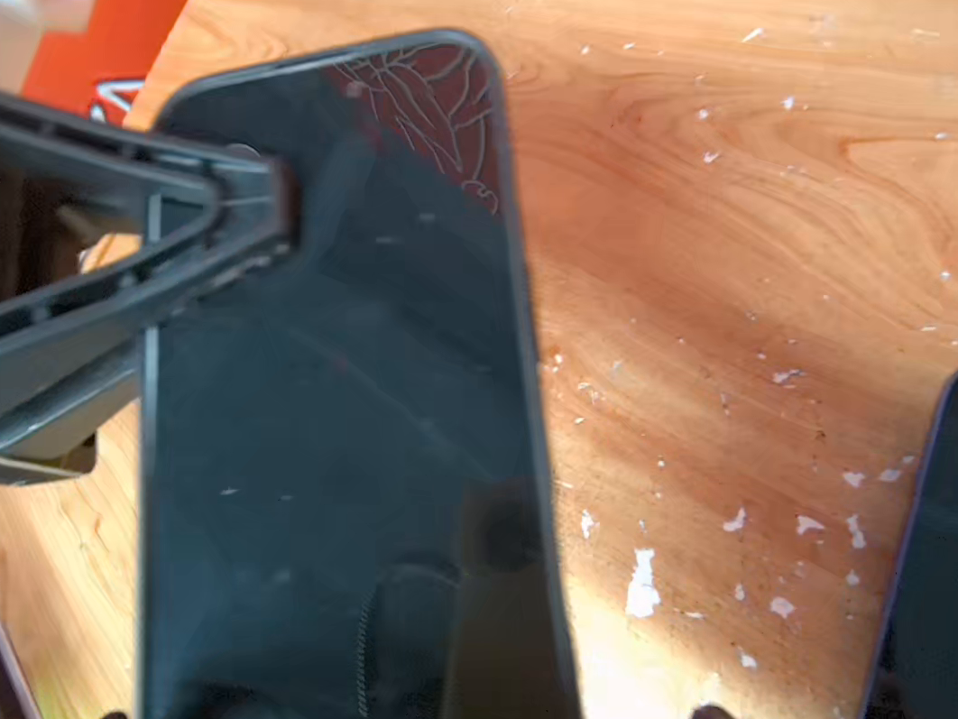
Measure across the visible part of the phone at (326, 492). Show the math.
Physical span ≈ 7.1 cm
Edge pixels: (142, 492), (548, 492)
Span in the image = 548 - 142 = 406 px
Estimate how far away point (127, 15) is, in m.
0.50
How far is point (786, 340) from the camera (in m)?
0.19
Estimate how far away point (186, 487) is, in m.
0.11
